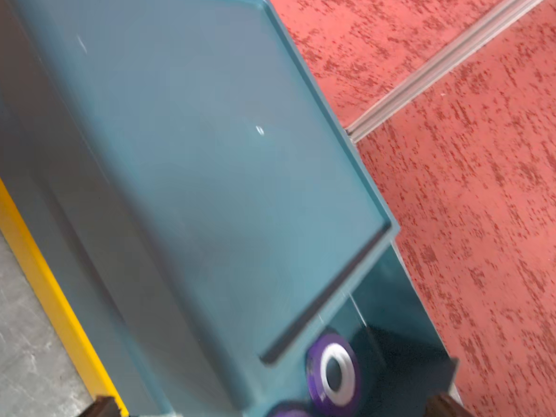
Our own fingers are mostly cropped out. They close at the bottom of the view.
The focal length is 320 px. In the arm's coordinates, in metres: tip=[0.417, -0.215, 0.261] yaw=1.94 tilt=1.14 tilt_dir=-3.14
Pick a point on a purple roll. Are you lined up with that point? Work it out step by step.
Purple roll: at (336, 403)
Where the gripper would land if it went straight down: (226, 415)
Error right in the picture ≈ 0.132 m
Error up in the picture ≈ 0.013 m
Picture right, in the arm's axes = (cos(yaw), sin(yaw)) = (cos(1.94), sin(1.94)) = (-0.361, 0.933)
Picture up, in the arm's axes = (-sin(yaw), cos(yaw)) = (-0.933, -0.361)
Move = error right * picture right + error up * picture up = 0.132 * (-0.361, 0.933) + 0.013 * (-0.933, -0.361) = (-0.060, 0.118) m
Goal = tip + move = (0.417, -0.215) + (-0.060, 0.118) = (0.357, -0.097) m
Distance to move = sqrt((-0.060)^2 + 0.118^2) = 0.132 m
Lined up (within 0.02 m)? 0.132 >= 0.02, so no
